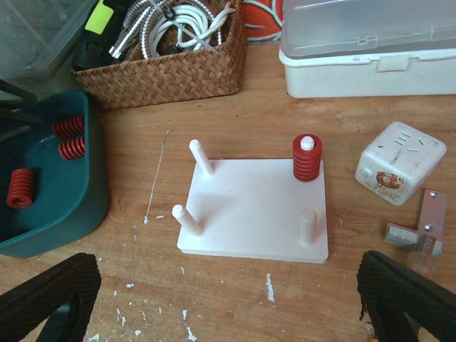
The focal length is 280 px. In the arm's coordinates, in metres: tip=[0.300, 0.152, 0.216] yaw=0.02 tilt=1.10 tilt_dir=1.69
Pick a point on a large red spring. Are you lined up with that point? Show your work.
Large red spring: at (70, 149)
Where the gripper would land, going straight down: (271, 329)
Offset right in the image ≈ -0.281 m
Offset up in the image ≈ 0.238 m
Image right, in the arm's axes = (cos(yaw), sin(yaw)) = (cos(0.02), sin(0.02)) = (1.000, 0.020)
Image up, in the arm's axes = (-sin(yaw), cos(yaw)) = (-0.020, 1.000)
Move = offset right × image right + offset up × image up = -0.281 × (1.000, 0.020) + 0.238 × (-0.020, 1.000) = (-0.286, 0.232) m
Target = tip + move = (0.300, 0.152) + (-0.286, 0.232) = (0.014, 0.384) m
Length of the move = √((-0.286)² + 0.232²) = 0.368 m
Lined up (within 0.02 m)? 0.368 ≥ 0.02, so no
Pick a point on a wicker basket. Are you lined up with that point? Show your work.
Wicker basket: at (201, 74)
Where the gripper would land, going straight down: (271, 329)
Offset right in the image ≈ -0.069 m
Offset up in the image ≈ 0.317 m
Image right, in the arm's axes = (cos(yaw), sin(yaw)) = (cos(0.02), sin(0.02)) = (1.000, 0.020)
Image up, in the arm's axes = (-sin(yaw), cos(yaw)) = (-0.020, 1.000)
Move = offset right × image right + offset up × image up = -0.069 × (1.000, 0.020) + 0.317 × (-0.020, 1.000) = (-0.075, 0.316) m
Target = tip + move = (0.300, 0.152) + (-0.075, 0.316) = (0.225, 0.468) m
Length of the move = √((-0.075)² + 0.316²) = 0.325 m
Lined up (within 0.02 m)? 0.325 ≥ 0.02, so no
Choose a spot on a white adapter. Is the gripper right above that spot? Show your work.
White adapter: at (402, 156)
Where the gripper would land, going straight down: (271, 329)
Offset right in the image ≈ 0.141 m
Offset up in the image ≈ 0.136 m
Image right, in the arm's axes = (cos(yaw), sin(yaw)) = (cos(0.02), sin(0.02)) = (1.000, 0.020)
Image up, in the arm's axes = (-sin(yaw), cos(yaw)) = (-0.020, 1.000)
Move = offset right × image right + offset up × image up = 0.141 × (1.000, 0.020) + 0.136 × (-0.020, 1.000) = (0.138, 0.139) m
Target = tip + move = (0.300, 0.152) + (0.138, 0.139) = (0.438, 0.291) m
Length of the move = √(0.138² + 0.139²) = 0.196 m
Lined up (within 0.02 m)? 0.196 ≥ 0.02, so no
